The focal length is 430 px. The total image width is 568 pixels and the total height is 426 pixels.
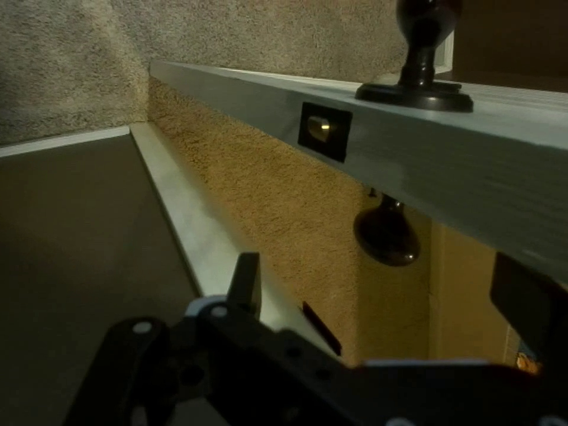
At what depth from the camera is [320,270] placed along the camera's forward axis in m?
1.442

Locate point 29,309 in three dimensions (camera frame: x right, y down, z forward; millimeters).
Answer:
(-215, 82, 374)

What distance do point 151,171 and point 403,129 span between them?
0.555 meters

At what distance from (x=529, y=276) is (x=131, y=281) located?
1.117ft

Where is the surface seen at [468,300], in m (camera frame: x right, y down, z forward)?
(0.662, 0.314, 1.537)

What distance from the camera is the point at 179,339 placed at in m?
0.113

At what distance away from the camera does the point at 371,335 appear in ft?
5.399

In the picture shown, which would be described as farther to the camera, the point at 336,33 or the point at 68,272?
the point at 336,33

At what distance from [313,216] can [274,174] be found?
0.199m

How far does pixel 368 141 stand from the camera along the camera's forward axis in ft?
0.661

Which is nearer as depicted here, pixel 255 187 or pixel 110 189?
pixel 110 189

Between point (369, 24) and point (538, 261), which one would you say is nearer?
point (538, 261)

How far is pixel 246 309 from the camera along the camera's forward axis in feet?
0.416

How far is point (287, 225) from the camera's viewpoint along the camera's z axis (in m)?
1.332

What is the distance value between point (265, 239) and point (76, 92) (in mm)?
636

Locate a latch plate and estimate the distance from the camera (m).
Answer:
(323, 127), 0.240 m

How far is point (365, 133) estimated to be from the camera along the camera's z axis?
0.666 ft

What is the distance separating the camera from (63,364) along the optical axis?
0.993 ft
